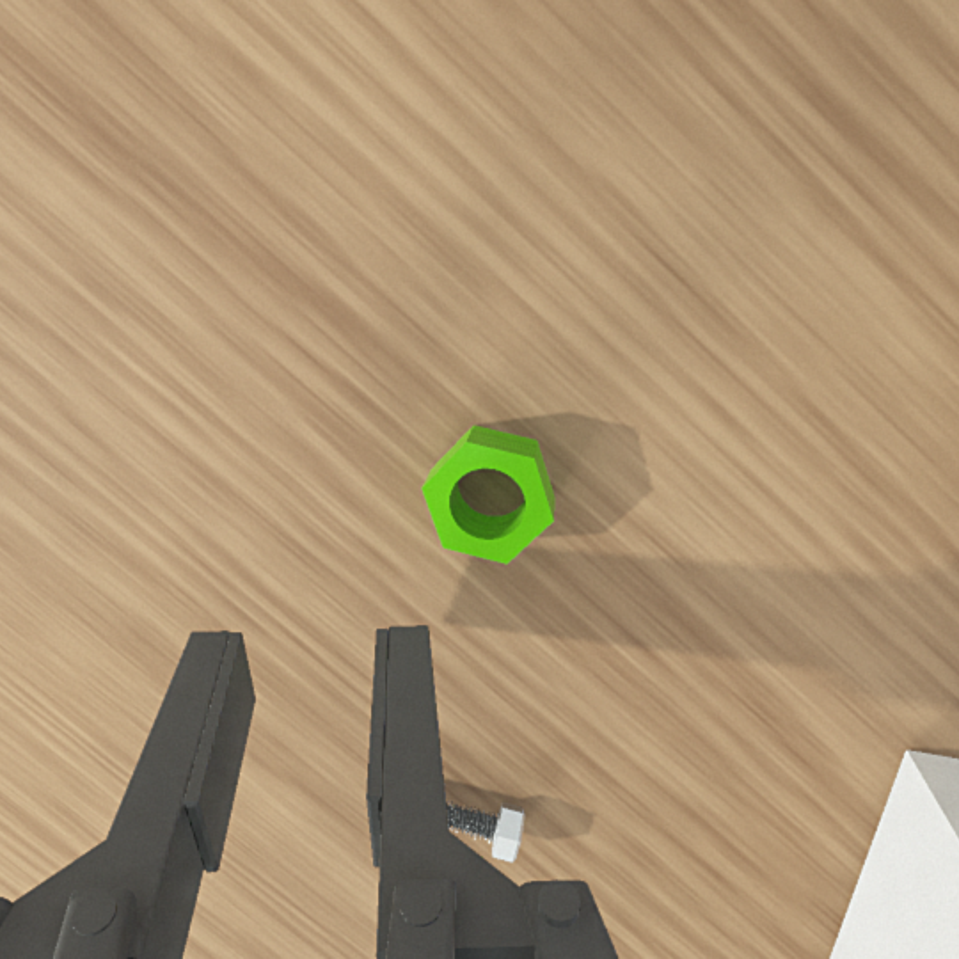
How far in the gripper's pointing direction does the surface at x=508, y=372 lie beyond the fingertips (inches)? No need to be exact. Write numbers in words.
One inch
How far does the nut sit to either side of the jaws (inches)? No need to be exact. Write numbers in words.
One inch to the right
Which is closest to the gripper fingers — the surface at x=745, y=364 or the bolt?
The bolt
